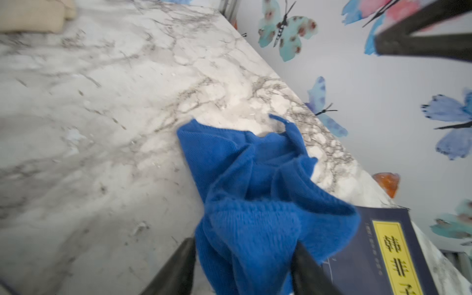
Query: Give me the fingertip distance to the yellow label located at (385, 254).
Options: 36.3 centimetres | 20.9 centimetres
Result: 20.9 centimetres
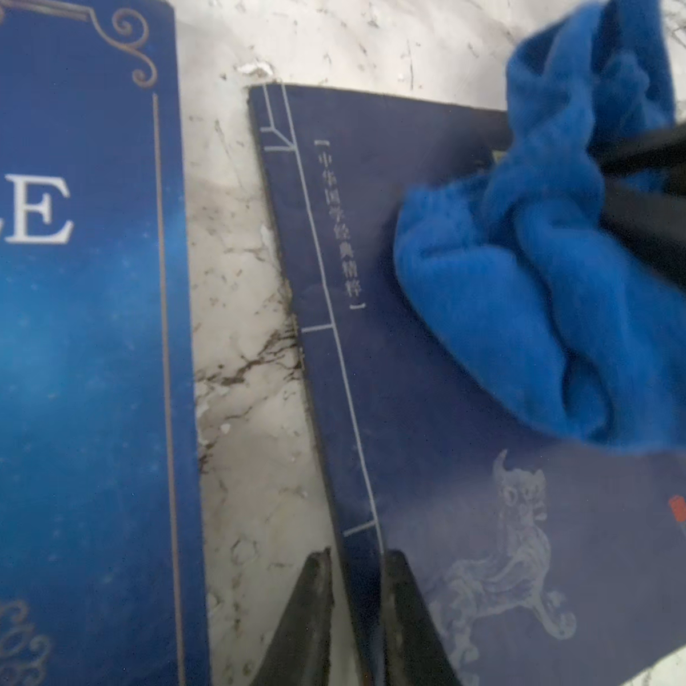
Query: Give me the fingertip distance to the bunched blue cloth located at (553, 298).
Options: 2.2 centimetres | 1.1 centimetres | 4.3 centimetres | 8.3 centimetres
Result: 8.3 centimetres
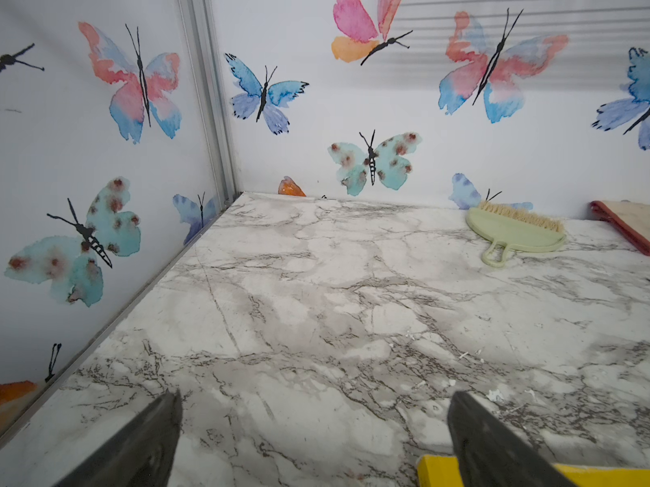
Query: Give me the fingertip distance to the yellow book located at (437, 469).
Options: 39.9 centimetres | 22.6 centimetres | 12.8 centimetres | 7.3 centimetres
Result: 12.8 centimetres
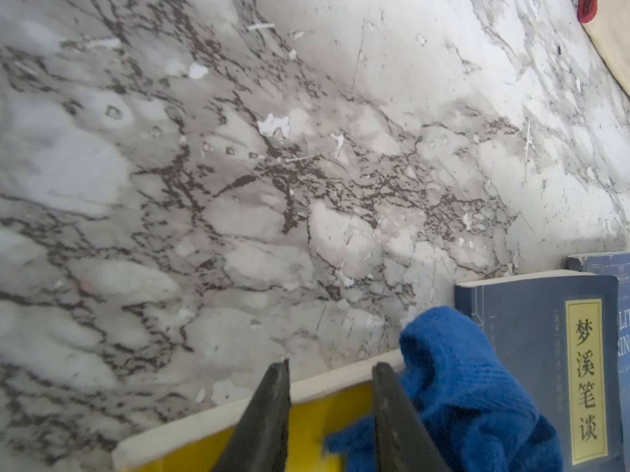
Query: Give me the fingertip distance to the dark blue book located at (539, 338).
Options: 15.0 centimetres | 7.4 centimetres
Result: 15.0 centimetres
